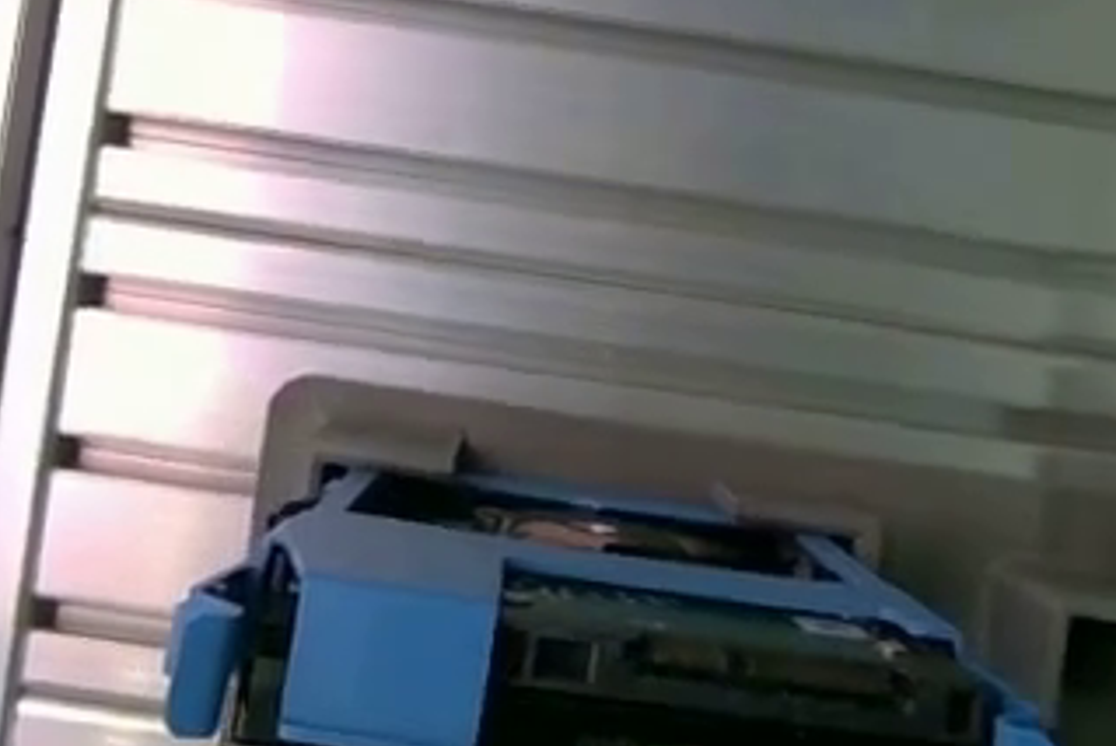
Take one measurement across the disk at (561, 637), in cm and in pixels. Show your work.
True size ≈ 11.4 cm
Opposite edges: (199, 583), (1036, 708)
Apparent size = sqrt((1036 - 199)^2 + (708 - 583)^2) = 846 px
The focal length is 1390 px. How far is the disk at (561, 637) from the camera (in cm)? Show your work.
Depth = focal length * true size / apparent size = 1390 * 11.4 / 846 = 18.7 cm
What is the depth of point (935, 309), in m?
0.343
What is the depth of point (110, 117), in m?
0.341
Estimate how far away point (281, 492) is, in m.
0.329
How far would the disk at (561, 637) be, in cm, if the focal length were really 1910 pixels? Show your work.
Depth = focal length * true size / apparent size = 1910 * 11.4 / 846 = 25.7 cm
